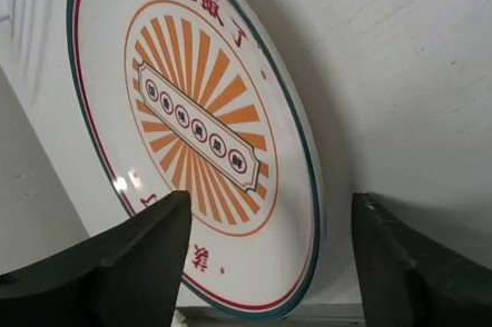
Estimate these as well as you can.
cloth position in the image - No cloth visible.
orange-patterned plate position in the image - x=189, y=105
